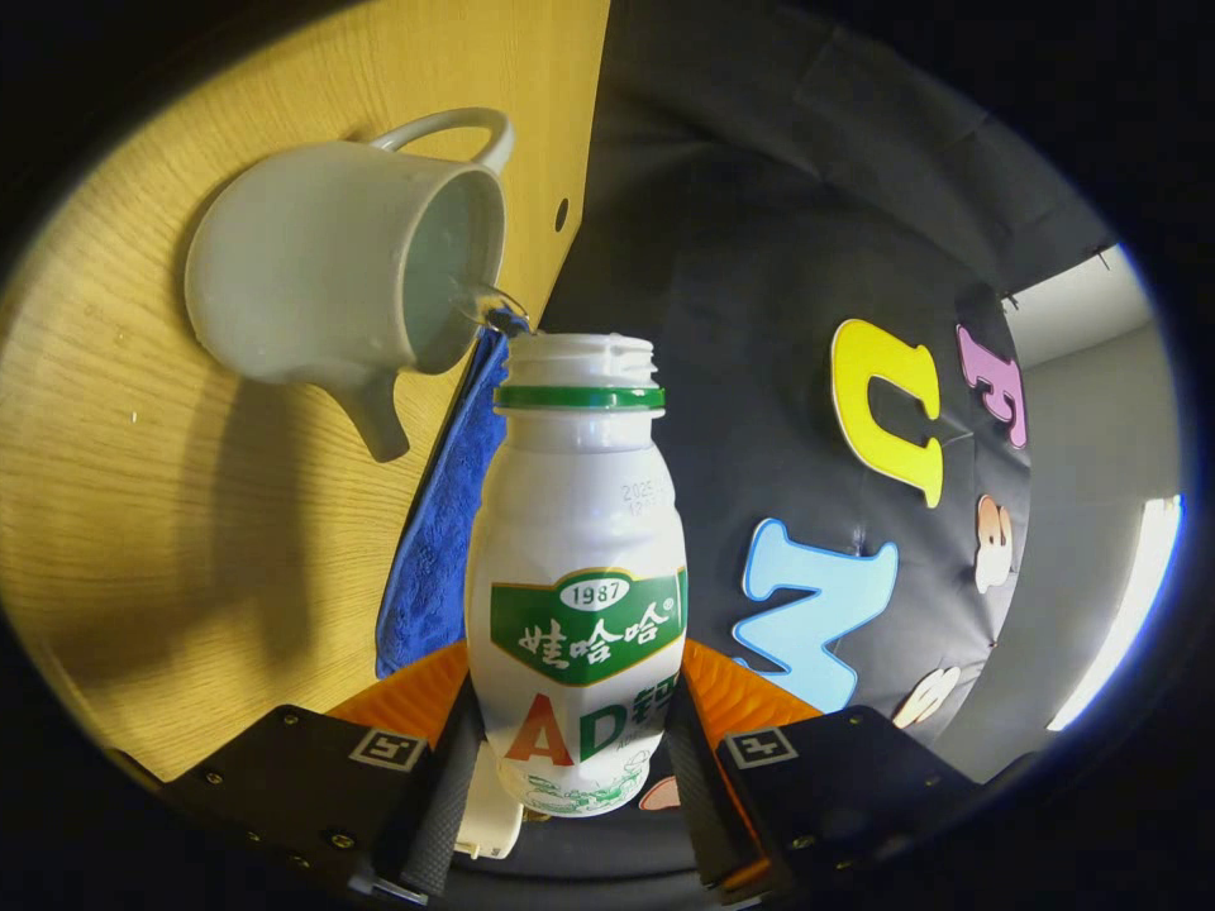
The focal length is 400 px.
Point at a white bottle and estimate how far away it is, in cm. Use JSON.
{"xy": [577, 561], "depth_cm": 7.4}
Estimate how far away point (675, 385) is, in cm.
49.8
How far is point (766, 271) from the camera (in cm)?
52.6
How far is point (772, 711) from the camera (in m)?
0.075
